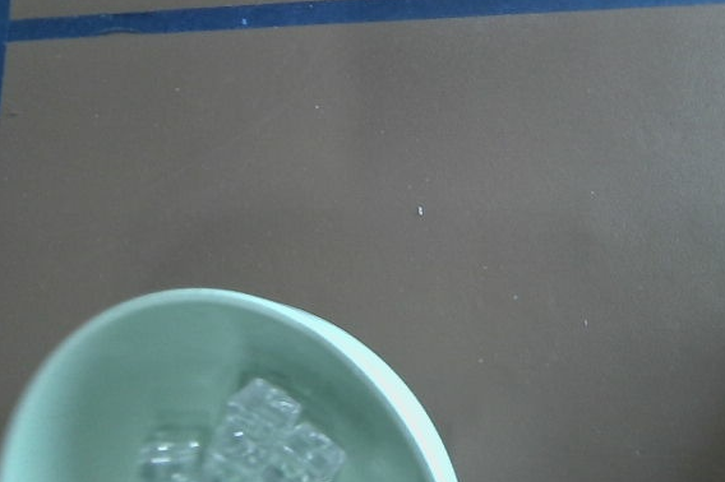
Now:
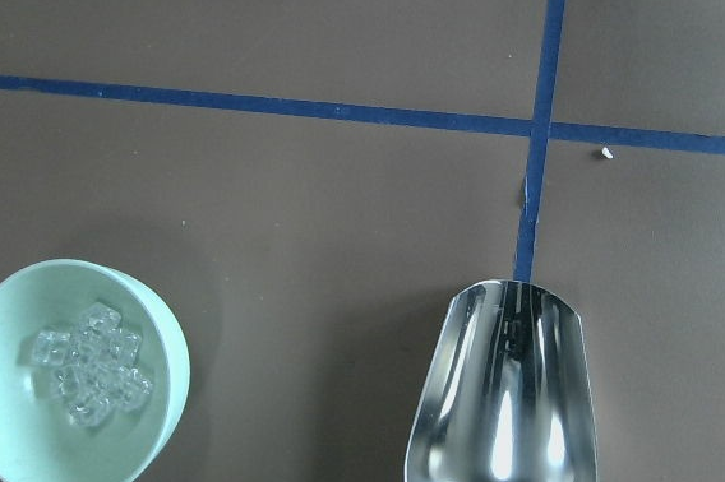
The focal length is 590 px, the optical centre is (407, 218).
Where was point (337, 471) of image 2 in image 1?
out of view
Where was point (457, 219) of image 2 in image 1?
out of view
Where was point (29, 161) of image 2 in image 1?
[130, 145]
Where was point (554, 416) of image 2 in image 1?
out of view
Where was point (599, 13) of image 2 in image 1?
out of view
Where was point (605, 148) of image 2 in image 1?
out of view
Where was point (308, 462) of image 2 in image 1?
out of view
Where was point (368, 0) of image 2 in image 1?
out of view
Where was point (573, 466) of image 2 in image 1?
out of view
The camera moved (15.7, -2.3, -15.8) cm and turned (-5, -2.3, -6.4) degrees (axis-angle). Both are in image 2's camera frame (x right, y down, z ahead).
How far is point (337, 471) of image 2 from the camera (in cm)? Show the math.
In image 1: out of view, so can't triangulate
Depth ≈ 35.1 cm
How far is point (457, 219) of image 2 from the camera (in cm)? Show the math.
In image 1: out of view, so can't triangulate
Depth ≈ 34.6 cm
